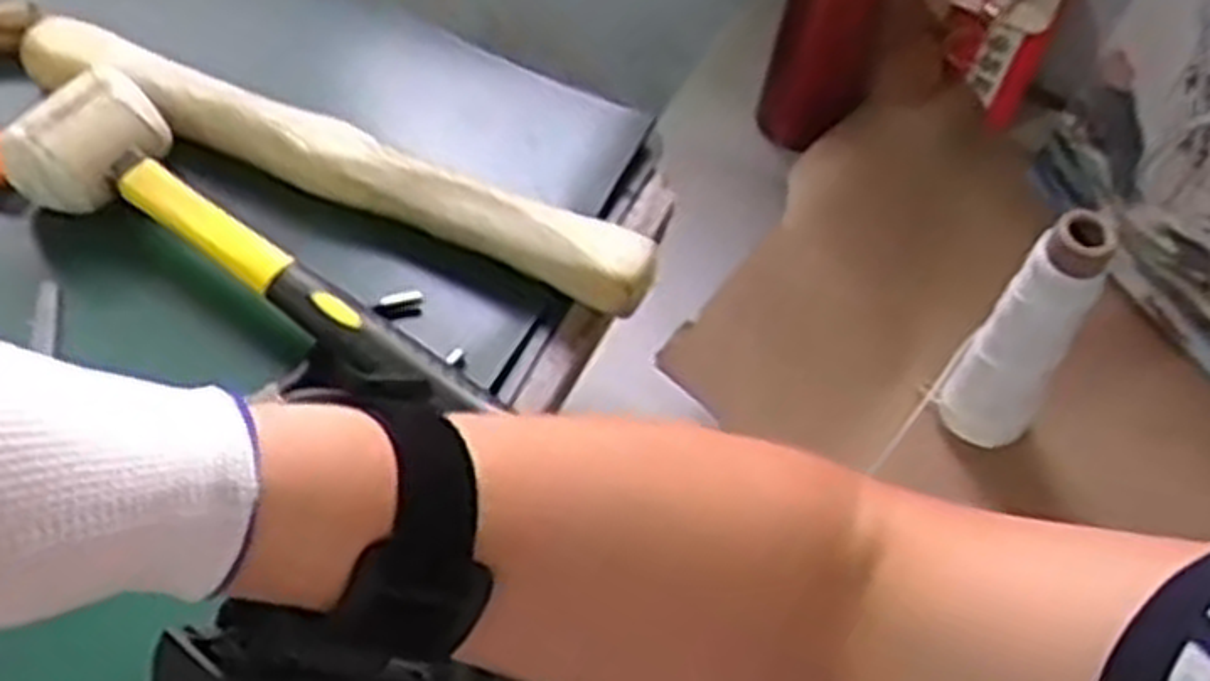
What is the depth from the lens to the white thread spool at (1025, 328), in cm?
68.0
